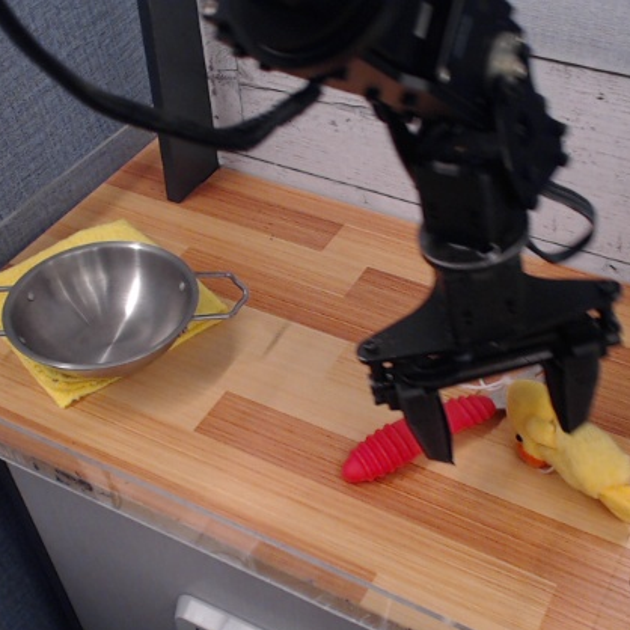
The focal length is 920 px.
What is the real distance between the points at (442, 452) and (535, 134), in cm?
14.5
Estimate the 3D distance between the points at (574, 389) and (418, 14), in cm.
18.0
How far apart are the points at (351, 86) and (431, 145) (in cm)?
5.2
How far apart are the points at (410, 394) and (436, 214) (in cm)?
7.7
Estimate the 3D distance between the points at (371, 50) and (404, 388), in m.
0.160
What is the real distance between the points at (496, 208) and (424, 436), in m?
0.111
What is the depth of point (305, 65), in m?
0.209
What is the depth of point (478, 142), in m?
0.298
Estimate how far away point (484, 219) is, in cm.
30.2
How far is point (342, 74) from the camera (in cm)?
24.4
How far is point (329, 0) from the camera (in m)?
0.199
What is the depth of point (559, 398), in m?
0.387
